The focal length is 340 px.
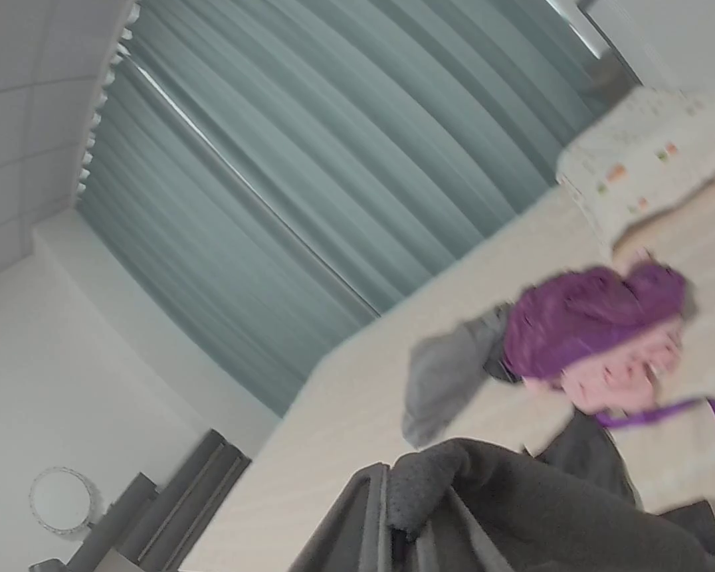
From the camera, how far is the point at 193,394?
2.692 metres

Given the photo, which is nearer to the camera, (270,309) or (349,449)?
(349,449)

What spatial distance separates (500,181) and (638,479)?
1459mm

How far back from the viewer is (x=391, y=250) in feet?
6.034

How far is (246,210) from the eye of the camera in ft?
6.736

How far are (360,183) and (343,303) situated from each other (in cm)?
75.2

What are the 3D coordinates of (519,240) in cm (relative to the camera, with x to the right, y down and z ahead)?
(51.8, -14.8, 102.1)

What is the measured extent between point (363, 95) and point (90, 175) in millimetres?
2517

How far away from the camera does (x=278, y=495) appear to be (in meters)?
0.912

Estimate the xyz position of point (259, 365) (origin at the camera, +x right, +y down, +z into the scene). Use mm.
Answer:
(-814, 653, 2765)

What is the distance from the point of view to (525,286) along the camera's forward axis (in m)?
0.760

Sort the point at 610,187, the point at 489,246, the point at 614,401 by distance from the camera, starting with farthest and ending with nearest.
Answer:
the point at 489,246, the point at 610,187, the point at 614,401

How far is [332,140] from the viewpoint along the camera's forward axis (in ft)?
5.451

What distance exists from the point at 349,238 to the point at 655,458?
5.711ft

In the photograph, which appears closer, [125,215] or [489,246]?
[489,246]

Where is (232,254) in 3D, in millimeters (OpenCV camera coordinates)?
(-840, -214, 2259)

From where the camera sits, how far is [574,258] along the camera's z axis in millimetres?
662

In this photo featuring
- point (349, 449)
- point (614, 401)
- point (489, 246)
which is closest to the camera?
point (614, 401)

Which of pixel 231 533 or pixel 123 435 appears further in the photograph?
pixel 123 435

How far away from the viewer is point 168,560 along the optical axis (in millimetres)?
1825

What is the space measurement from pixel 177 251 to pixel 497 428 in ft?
8.459

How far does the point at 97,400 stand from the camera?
7.853 ft

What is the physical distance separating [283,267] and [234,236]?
391 mm
